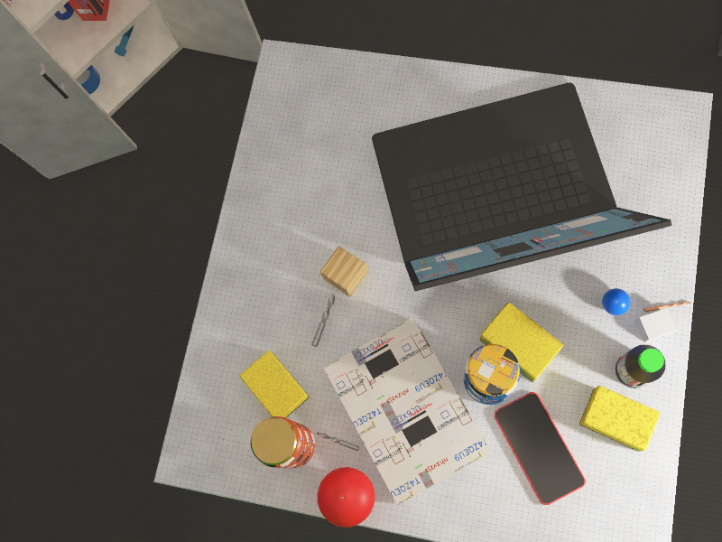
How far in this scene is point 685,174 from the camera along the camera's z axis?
1196mm

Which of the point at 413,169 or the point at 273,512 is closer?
the point at 413,169

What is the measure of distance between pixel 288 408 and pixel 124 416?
1063mm

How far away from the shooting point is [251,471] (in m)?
1.149

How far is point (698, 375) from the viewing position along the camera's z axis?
1927 millimetres

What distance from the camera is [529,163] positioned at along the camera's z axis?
47.76 inches

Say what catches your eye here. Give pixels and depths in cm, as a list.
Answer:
- bottle (640, 366): 103.9 cm
- sponge (522, 340): 111.7 cm
- ball (615, 302): 111.9 cm

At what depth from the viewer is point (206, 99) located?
7.432 feet

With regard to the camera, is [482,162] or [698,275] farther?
[698,275]

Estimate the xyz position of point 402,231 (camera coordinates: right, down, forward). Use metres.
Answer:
(0.065, -0.061, 1.207)

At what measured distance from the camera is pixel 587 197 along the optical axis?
1.190 metres

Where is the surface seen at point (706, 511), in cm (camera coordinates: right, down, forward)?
(81.9, 57.1, 184.6)

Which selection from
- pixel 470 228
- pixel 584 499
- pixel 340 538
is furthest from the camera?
pixel 340 538

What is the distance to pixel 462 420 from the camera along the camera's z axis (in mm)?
1108

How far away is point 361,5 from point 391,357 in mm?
1465

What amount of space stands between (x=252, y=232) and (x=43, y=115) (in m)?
0.994

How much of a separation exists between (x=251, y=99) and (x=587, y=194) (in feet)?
1.870

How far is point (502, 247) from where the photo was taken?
1.099 m
